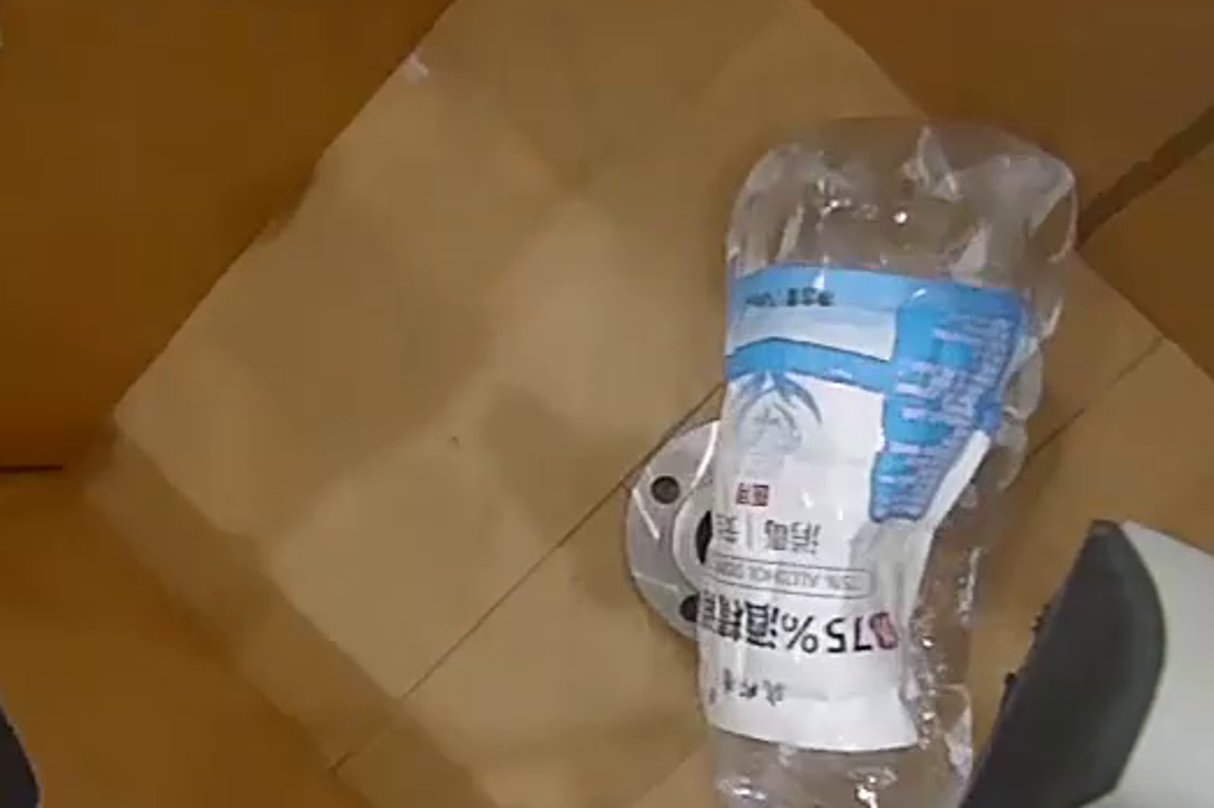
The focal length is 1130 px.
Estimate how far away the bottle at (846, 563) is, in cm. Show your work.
Real size ≈ 5.7 cm
Edge pixels: (702, 541), (975, 583)
Size in the image = √((975 - 702)² + (583 - 541)²) = 276 px
Depth = focal length · real size / size in the image = 1130 · 5.7 / 276 = 23.3 cm
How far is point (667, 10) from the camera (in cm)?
26.9
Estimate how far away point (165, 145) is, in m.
0.245
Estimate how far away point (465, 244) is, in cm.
28.5
